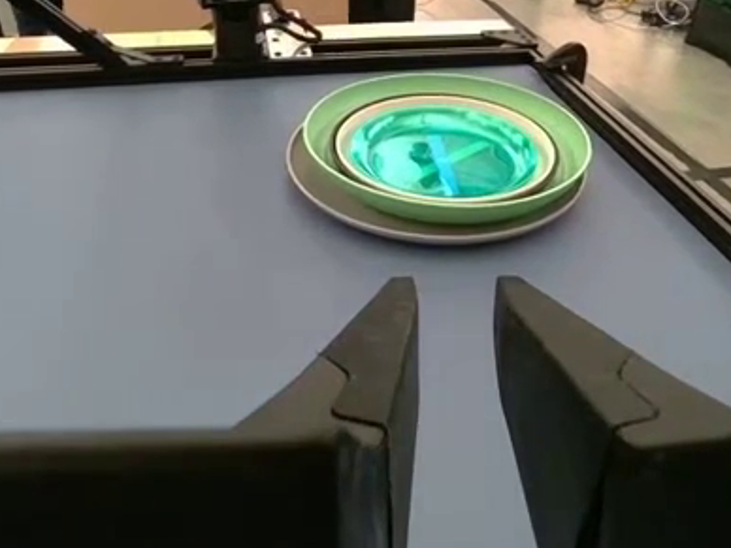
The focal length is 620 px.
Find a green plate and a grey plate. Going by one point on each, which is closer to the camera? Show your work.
Green plate: at (441, 85), depth ≈ 64.4 cm
Grey plate: at (328, 196), depth ≈ 48.3 cm
Depths: 48.3 < 64.4
Closer to the camera: grey plate
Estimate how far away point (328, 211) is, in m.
0.471
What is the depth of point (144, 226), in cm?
47.3
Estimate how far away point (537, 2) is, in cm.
441.1
